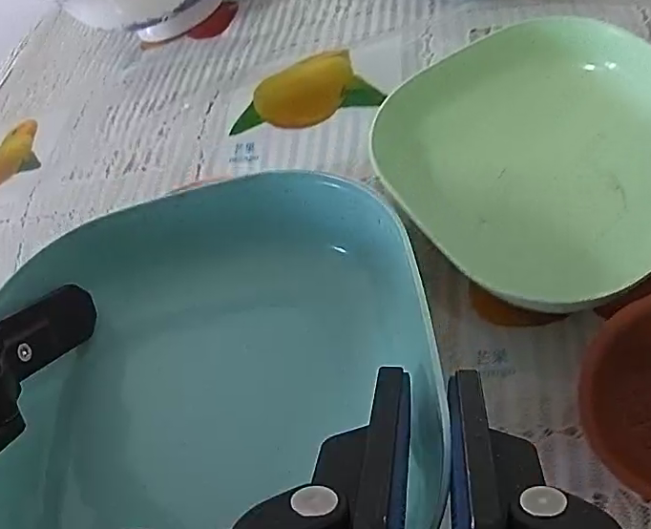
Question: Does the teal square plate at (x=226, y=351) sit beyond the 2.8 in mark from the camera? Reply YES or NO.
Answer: YES

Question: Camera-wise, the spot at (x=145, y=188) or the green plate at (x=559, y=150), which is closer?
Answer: Pretty sure it's the green plate at (x=559, y=150).

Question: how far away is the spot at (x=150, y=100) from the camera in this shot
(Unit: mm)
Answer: 372 mm.

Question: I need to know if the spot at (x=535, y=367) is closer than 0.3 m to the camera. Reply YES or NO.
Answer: YES

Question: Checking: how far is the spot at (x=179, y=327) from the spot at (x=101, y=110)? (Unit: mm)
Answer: My estimate is 277 mm.

